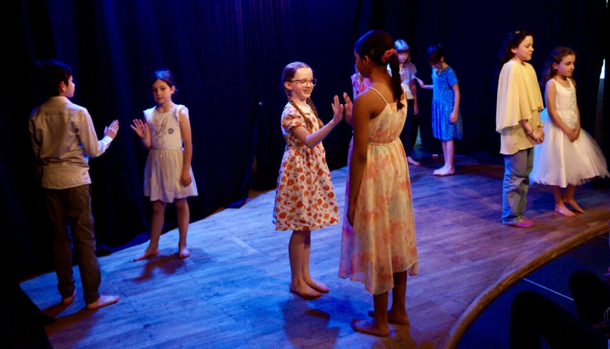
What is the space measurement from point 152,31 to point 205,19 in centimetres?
63

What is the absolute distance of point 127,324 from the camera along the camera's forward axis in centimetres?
318

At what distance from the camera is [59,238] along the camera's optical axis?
3.34 m

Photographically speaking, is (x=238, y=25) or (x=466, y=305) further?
(x=238, y=25)

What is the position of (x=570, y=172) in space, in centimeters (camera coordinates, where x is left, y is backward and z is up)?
(-210, -454, 2)

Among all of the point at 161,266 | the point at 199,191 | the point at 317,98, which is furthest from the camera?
the point at 317,98

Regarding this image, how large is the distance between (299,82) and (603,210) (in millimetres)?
3010

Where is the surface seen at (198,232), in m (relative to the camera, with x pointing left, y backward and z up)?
(0.89, -4.79, -0.48)

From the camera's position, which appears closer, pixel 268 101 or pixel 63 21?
pixel 63 21

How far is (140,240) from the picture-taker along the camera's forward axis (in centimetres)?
461

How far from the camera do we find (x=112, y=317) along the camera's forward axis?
3277 millimetres

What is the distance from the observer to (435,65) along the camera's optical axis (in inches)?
239

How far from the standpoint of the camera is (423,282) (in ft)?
11.5

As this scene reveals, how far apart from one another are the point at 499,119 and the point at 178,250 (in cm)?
261

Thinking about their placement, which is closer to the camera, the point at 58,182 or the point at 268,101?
the point at 58,182

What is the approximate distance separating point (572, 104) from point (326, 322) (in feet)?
9.15

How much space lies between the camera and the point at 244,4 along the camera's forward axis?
18.3 ft

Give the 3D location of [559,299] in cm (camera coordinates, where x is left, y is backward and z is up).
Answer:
(-144, -325, -71)

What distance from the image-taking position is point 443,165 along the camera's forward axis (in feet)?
22.1

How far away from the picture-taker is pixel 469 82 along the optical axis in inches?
290

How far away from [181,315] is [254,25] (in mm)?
3391

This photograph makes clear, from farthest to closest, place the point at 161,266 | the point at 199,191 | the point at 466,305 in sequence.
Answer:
the point at 199,191
the point at 161,266
the point at 466,305

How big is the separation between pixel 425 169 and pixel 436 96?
0.85m
